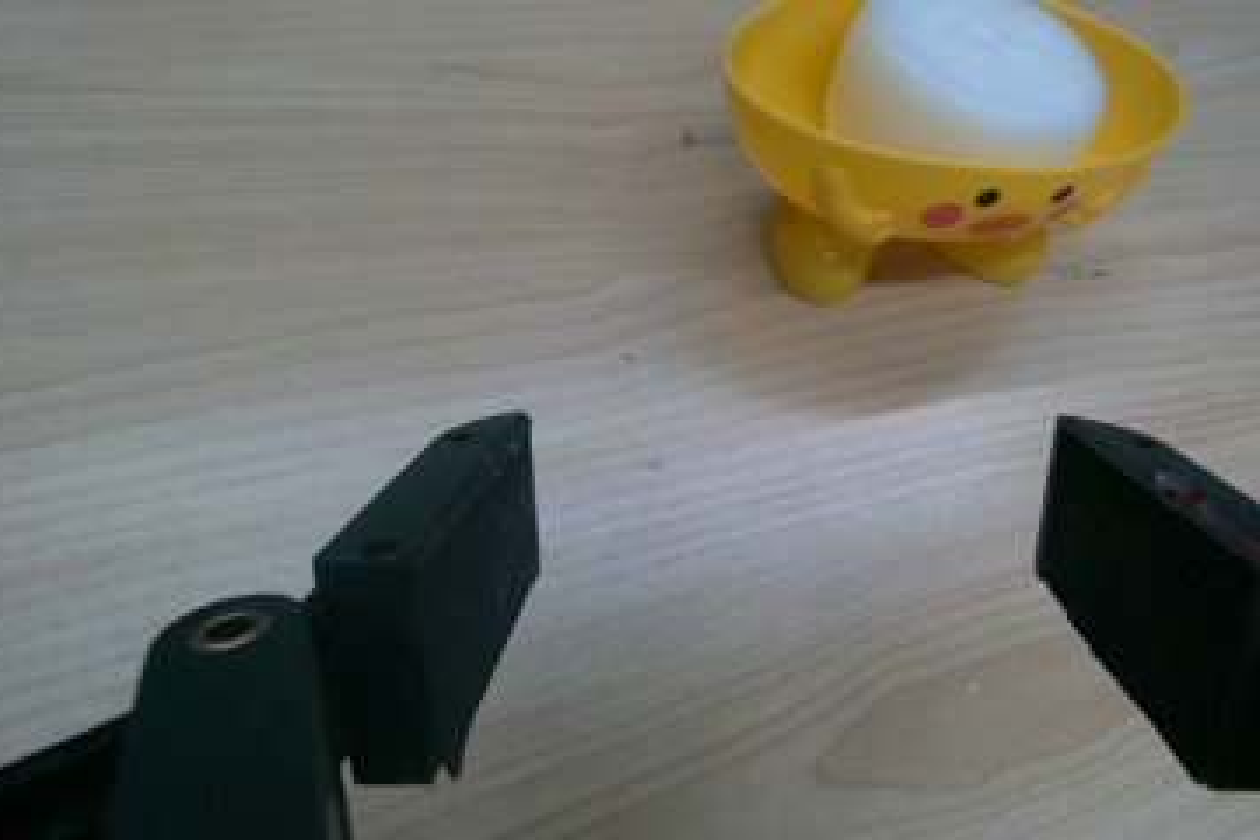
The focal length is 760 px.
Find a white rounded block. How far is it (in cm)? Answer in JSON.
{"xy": [971, 82], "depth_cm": 17.2}
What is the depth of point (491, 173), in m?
0.22
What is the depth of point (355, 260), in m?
0.19
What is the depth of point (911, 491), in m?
0.19
